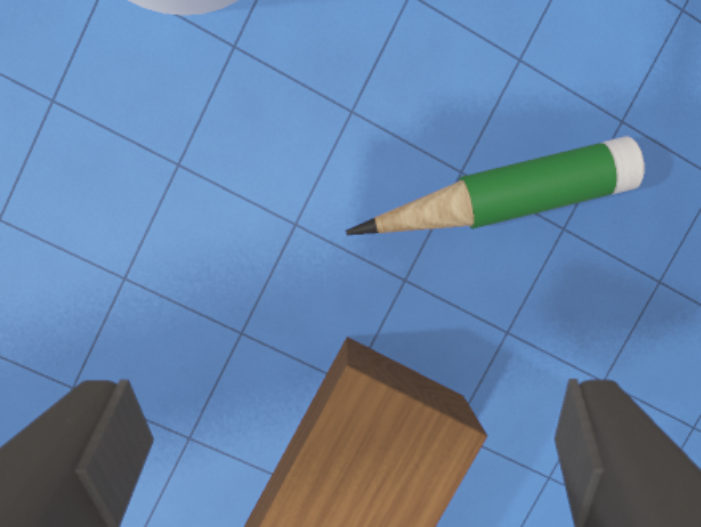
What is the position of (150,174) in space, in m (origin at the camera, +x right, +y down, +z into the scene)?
(-0.068, -0.030, 0.221)

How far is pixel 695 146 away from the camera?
0.725ft

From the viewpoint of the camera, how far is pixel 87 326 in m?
0.226

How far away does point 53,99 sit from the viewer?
21.9 cm

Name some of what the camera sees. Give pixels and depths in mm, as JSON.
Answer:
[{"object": "marker", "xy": [519, 189], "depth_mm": 203}]

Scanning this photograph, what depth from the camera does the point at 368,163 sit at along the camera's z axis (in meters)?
0.221

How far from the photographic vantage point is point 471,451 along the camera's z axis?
0.616 feet

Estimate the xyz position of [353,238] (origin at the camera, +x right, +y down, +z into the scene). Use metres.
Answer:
(0.002, -0.009, 0.224)

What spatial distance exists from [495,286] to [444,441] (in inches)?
2.60

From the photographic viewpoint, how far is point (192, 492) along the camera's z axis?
0.232 metres

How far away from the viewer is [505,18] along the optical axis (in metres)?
0.217

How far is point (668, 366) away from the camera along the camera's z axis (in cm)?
22.9
